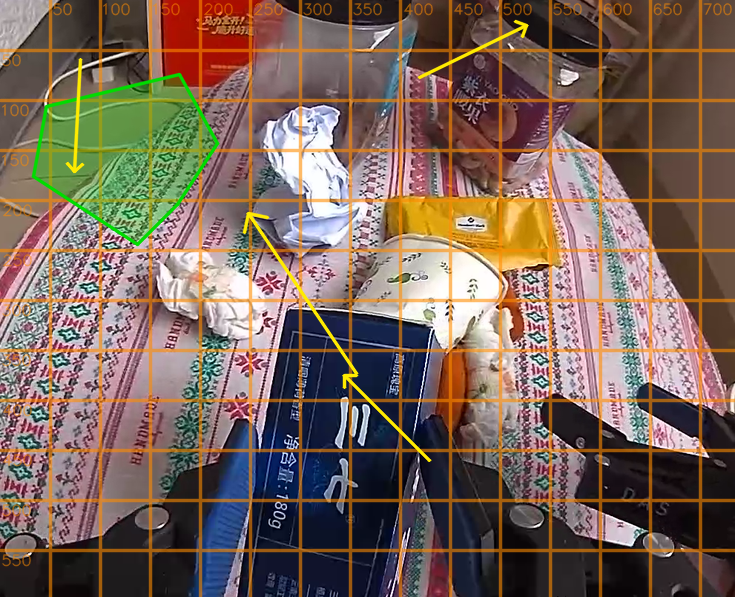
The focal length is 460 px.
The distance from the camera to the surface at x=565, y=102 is 12.2 inches.
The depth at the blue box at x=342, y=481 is 4.4 inches.
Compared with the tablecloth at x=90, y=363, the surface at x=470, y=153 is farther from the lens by 6.0 inches.
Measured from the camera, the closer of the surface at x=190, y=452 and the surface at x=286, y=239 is the surface at x=190, y=452.
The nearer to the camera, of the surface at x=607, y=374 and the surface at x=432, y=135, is the surface at x=607, y=374.
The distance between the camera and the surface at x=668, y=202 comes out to 34.2 inches.
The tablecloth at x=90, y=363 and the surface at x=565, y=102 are 14.9 inches apart.
